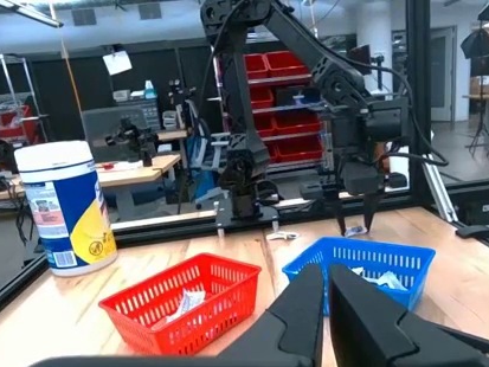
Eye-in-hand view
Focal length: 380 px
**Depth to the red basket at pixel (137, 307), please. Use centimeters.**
43.8 centimeters

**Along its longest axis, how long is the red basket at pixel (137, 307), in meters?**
0.158 meters

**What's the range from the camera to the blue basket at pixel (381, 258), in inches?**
19.1 inches

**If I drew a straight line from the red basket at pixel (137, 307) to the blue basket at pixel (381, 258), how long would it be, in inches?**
11.8 inches

